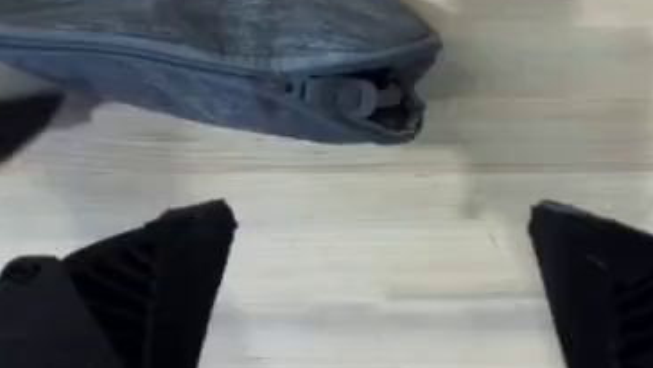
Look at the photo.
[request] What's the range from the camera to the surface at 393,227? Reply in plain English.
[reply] About 16.3 inches from the camera.
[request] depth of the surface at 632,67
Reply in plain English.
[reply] The camera is 14.1 inches from the surface at 632,67.
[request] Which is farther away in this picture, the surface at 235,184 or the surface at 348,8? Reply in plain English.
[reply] That's the surface at 235,184.
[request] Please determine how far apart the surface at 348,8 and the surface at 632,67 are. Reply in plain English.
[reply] My estimate is 6.7 inches.
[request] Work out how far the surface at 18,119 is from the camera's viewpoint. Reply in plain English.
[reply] That's 12.9 inches.
